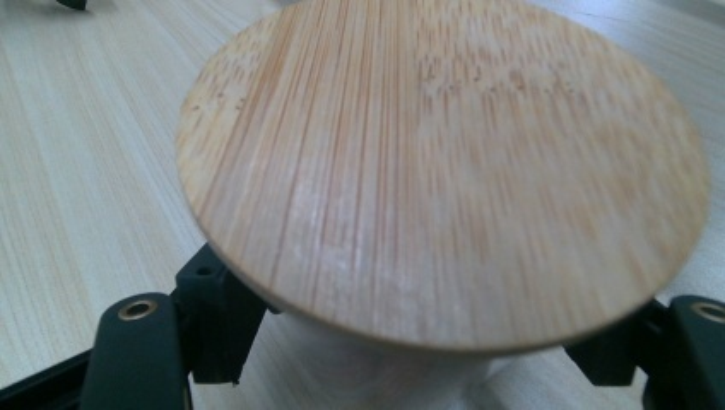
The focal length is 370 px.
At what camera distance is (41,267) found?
0.531 feet

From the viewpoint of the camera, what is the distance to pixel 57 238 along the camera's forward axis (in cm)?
17.0

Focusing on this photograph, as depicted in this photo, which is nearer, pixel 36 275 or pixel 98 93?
pixel 36 275

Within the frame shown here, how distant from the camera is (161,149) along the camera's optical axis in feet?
0.659

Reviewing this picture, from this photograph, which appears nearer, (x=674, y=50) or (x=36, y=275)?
(x=36, y=275)

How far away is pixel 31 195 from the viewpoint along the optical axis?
184mm

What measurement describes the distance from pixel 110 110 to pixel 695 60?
35.5 centimetres

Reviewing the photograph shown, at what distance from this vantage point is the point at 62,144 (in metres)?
0.204

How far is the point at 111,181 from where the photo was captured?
0.616ft

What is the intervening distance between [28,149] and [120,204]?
75 mm

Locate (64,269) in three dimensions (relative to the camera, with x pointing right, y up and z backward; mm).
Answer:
(-130, -28, -161)

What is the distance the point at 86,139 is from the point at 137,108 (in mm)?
32

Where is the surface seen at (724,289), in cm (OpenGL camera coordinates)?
(14.1, -3.3, -14.4)

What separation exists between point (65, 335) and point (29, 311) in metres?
0.021

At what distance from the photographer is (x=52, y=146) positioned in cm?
20.4

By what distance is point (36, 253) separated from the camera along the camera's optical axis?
0.543ft
